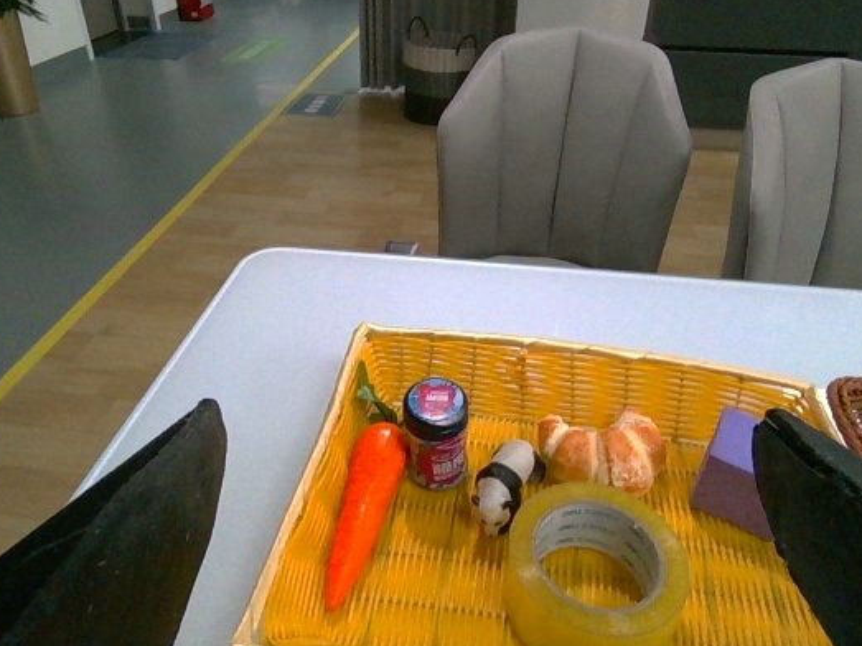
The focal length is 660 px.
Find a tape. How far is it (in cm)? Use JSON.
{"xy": [582, 638], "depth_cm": 36.6}
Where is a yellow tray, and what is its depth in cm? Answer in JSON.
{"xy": [426, 610], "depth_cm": 42.2}
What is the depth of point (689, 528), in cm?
48.1
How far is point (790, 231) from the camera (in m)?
1.005
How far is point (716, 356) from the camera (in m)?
0.674
